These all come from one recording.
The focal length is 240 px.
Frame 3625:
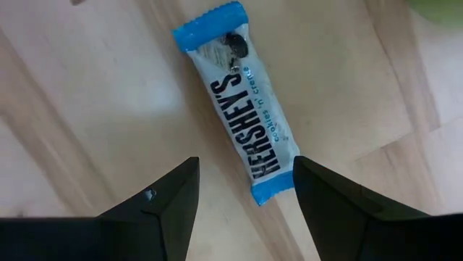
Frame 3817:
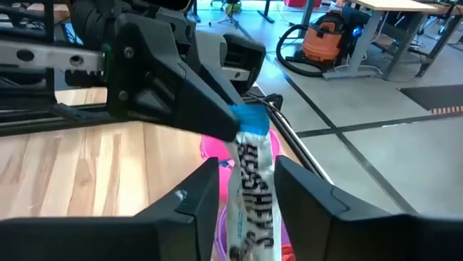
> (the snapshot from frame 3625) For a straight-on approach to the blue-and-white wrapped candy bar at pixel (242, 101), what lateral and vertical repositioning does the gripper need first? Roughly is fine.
0 in to the left / 1 in up.
